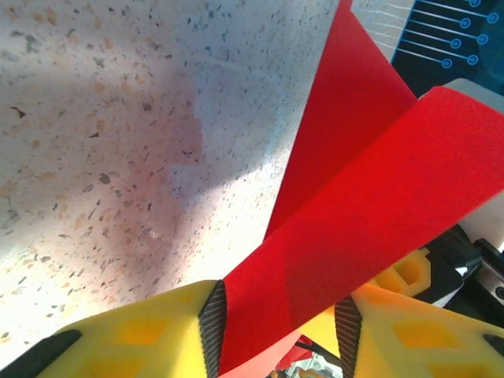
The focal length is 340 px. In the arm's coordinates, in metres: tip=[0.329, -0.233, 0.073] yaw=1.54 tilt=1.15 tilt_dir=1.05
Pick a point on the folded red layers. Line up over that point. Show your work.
Folded red layers: pixel (370, 191)
Going straight down, the gripper lands at: (110, 205)
Offset right in the image ≈ 0.029 m
Offset up in the image ≈ 0.022 m
Image right, in the arm's axes = (cos(yaw), sin(yaw)) = (cos(1.54), sin(1.54)) = (0.031, 1.000)
Image up, in the arm's axes = (-sin(yaw), cos(yaw)) = (-1.000, 0.031)
Move = offset right · image right + offset up · image up = 0.029 · (0.031, 1.000) + 0.022 · (-1.000, 0.031) = (-0.021, 0.030) m
New position = tip + move = (0.329, -0.233) + (-0.021, 0.030) = (0.308, -0.203) m
Length of the move = √((-0.021)² + 0.030²) = 0.037 m
Lined up to begin with (within 0.02 m)? 0.037 ≥ 0.02, so no
